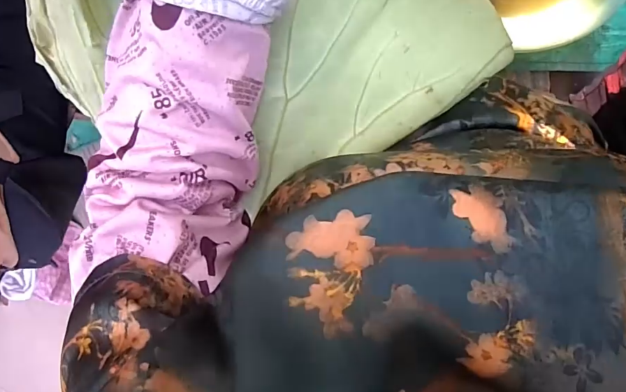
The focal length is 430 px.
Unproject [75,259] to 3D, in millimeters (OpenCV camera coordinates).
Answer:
(-141, 34, 222)

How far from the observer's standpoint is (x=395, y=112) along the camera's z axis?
27.5cm

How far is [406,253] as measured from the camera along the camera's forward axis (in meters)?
0.18

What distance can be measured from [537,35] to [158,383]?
20.84 inches

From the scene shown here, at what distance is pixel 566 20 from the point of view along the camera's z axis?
42.9 centimetres

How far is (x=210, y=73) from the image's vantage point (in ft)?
0.67

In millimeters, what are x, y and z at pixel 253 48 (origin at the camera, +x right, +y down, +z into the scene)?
(-34, -79, 222)

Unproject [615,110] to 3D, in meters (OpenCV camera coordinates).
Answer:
(0.236, -0.073, 0.274)

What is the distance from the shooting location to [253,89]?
24.8 centimetres

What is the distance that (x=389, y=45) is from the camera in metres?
0.27

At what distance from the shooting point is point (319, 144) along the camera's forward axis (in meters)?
0.31

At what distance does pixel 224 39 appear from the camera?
7.92 inches

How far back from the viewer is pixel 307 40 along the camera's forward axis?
260 mm
